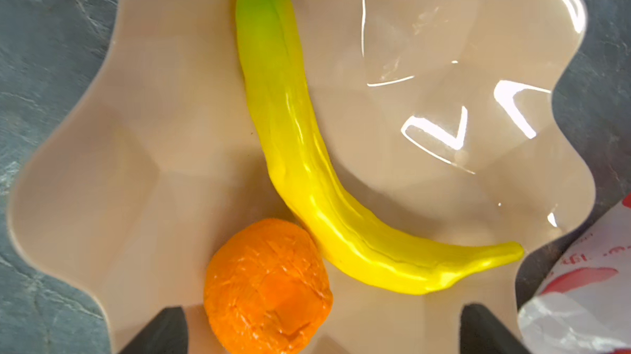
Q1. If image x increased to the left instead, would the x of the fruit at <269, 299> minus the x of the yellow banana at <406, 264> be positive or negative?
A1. positive

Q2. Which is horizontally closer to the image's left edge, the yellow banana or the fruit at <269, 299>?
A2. the fruit

